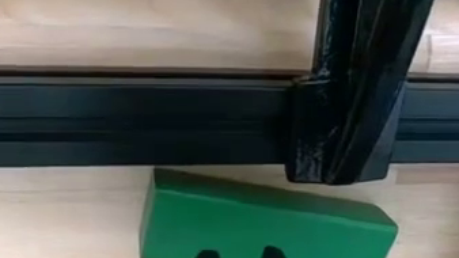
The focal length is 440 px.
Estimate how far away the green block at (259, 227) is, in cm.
13.1
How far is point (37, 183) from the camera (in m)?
0.123
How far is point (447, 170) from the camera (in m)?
0.136
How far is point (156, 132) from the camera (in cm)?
10.2
